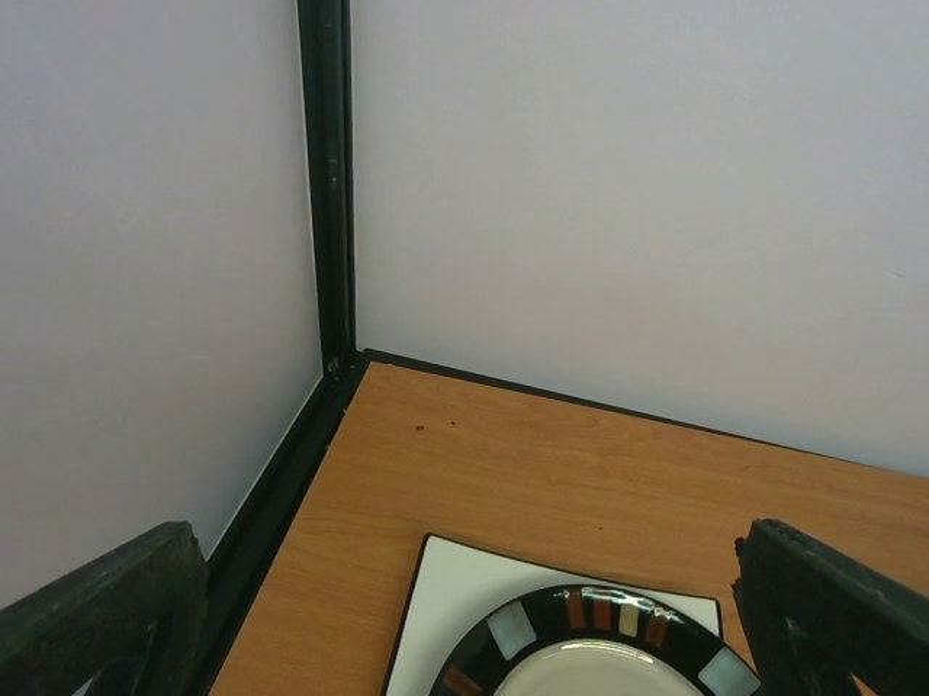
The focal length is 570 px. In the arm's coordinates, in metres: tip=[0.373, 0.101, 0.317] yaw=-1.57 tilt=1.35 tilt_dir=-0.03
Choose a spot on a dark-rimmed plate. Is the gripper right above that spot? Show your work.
Dark-rimmed plate: at (582, 638)
Spot straight below the gripper: below the image
Error right in the image ≈ 0.107 m
Error up in the image ≈ 0.125 m
Image right, in the arm's axes = (cos(yaw), sin(yaw)) = (cos(-1.57), sin(-1.57)) = (0.001, -1.000)
Image up, in the arm's axes = (-sin(yaw), cos(yaw)) = (1.000, 0.001)
Move = error right × image right + error up × image up = 0.107 × (0.001, -1.000) + 0.125 × (1.000, 0.001) = (0.125, -0.107) m
New position = tip + move = (0.373, 0.101) + (0.125, -0.107) = (0.498, -0.006) m
Length of the move = √(0.125² + (-0.107)²) = 0.165 m
Lined up (within 0.02 m)? 0.165 ≥ 0.02, so no
